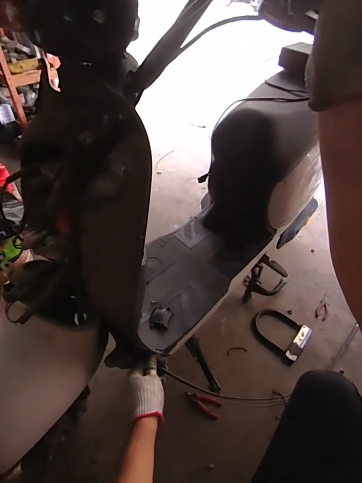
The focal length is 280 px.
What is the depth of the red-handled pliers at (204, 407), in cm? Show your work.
Edge pixels: (185, 394), (218, 414)
Real span parallel to the image plane ~ 12.5 cm
Span in pixels = sqrt((218 - 185)**2 + (414 - 394)**2) = 39 px
Distance = focal length * real span / span in pixels = 280 * 12.5 / 39 = 89.7 cm
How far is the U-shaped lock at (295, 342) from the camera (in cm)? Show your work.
Edge pixels: (251, 320), (304, 348)
Real span parallel to the image plane ~ 24.2 cm
Span in pixels = sqrt((304 - 251)**2 + (348 - 320)**2) = 60 px
Distance = focal length * real span / span in pixels = 280 * 24.2 / 60 = 112.9 cm
